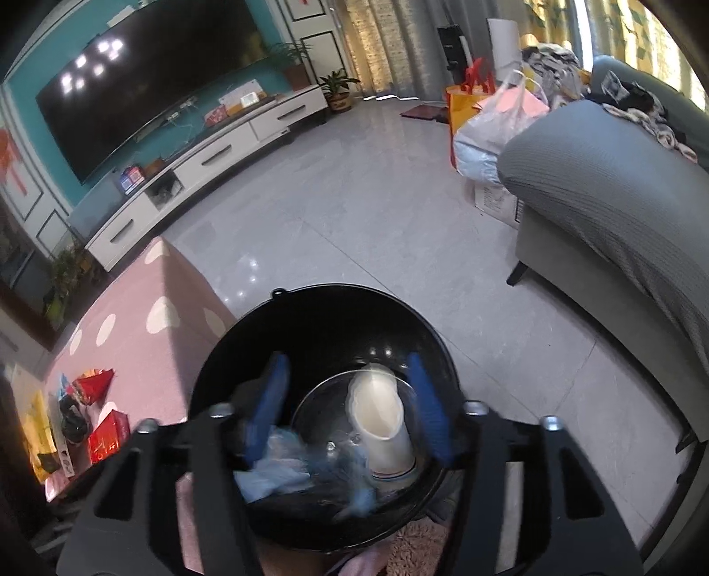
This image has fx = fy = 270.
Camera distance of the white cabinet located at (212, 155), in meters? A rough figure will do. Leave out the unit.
1.50

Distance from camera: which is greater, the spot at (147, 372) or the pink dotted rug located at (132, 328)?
pink dotted rug located at (132, 328)

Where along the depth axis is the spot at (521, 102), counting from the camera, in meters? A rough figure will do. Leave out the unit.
0.50

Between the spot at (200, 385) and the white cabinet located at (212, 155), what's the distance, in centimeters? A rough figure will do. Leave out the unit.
180

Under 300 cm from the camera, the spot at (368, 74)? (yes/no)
Yes

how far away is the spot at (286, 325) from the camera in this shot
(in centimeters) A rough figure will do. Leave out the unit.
26

